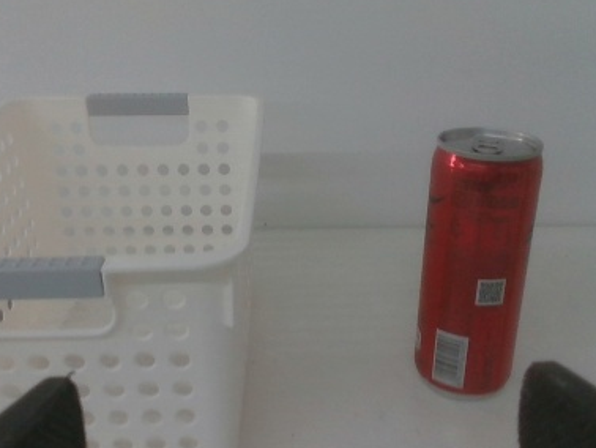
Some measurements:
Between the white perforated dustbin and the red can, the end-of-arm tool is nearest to the white perforated dustbin.
